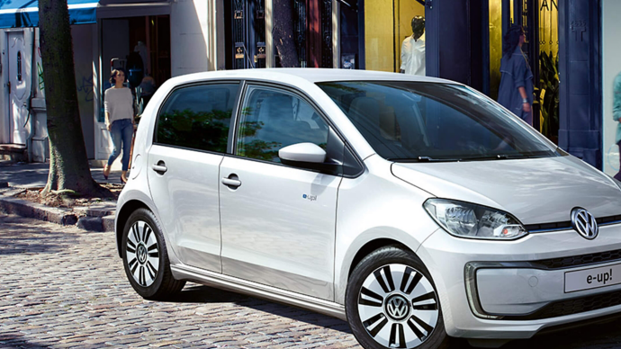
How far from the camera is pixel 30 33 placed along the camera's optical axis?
2118cm

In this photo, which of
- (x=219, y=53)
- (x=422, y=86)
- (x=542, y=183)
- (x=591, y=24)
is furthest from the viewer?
(x=219, y=53)

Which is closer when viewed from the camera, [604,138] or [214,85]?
[214,85]

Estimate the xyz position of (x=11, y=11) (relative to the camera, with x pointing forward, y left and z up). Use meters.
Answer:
(18.91, 5.63, 3.08)

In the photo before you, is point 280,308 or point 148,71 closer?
point 280,308

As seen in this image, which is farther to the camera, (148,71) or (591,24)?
(148,71)

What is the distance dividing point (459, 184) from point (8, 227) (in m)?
7.97

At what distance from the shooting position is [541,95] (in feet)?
44.2

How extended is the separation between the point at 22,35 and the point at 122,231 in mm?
15324

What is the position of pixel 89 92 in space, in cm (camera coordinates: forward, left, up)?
(1989, 438, 163)

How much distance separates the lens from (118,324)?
6.46 m

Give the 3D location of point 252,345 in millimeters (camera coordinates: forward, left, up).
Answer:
(5862, 341, -1008)

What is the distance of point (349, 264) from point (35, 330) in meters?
2.14

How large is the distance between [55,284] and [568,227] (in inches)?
172

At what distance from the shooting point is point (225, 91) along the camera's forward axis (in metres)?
6.64

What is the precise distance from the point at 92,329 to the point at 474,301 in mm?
2583

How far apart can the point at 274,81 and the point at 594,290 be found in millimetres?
2361

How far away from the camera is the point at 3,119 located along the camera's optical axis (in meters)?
22.5

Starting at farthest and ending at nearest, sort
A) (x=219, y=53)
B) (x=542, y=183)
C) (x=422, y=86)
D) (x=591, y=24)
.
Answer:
1. (x=219, y=53)
2. (x=591, y=24)
3. (x=422, y=86)
4. (x=542, y=183)

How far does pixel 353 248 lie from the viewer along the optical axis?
5470 millimetres

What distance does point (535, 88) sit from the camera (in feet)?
43.8

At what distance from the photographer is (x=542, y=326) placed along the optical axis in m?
5.05

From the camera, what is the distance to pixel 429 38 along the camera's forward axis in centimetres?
1379
